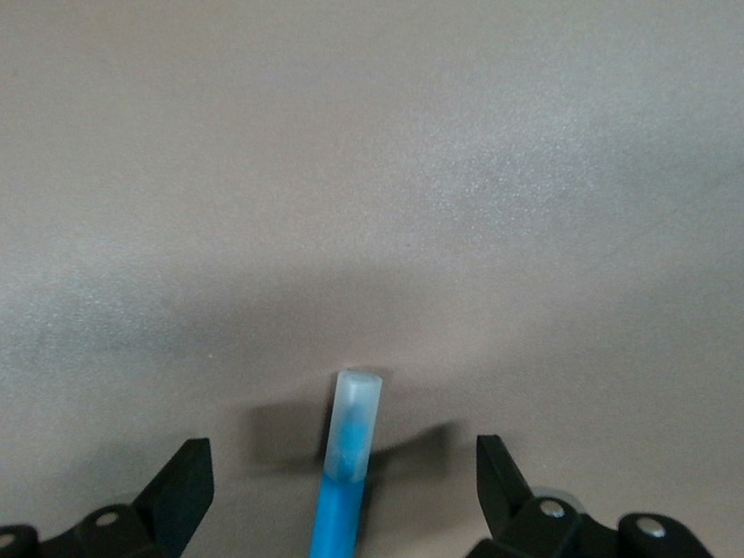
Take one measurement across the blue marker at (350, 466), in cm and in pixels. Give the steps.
Physical span ≈ 1.5 cm
Edge pixels: (325, 463), (366, 469)
Apparent span = √((366 − 325)² + (469 − 463)²) = 41 px
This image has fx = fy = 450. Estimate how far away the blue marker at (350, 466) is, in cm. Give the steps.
Depth = focal length × physical span ÷ apparent span = 450 × 1.5 ÷ 41 = 16.5 cm
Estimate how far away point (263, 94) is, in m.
0.156
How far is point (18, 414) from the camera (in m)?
0.159
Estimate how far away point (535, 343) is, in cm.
16.6
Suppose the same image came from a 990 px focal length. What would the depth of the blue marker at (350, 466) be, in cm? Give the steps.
Depth = focal length × physical span ÷ apparent span = 990 × 1.5 ÷ 41 = 36.2 cm
